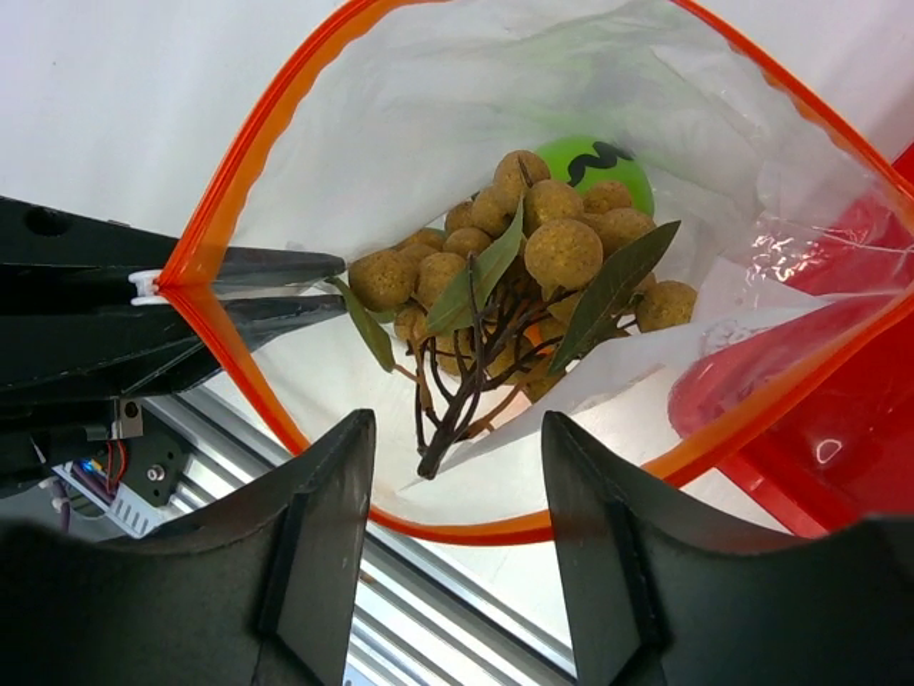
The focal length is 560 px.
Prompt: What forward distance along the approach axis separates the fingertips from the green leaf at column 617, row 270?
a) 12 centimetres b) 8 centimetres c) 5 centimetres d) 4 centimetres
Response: c)

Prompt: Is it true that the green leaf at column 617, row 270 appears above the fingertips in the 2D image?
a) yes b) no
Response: a)

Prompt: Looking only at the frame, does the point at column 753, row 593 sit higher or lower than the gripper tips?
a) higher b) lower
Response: b)

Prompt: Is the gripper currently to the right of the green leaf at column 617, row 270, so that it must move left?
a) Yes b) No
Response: b)

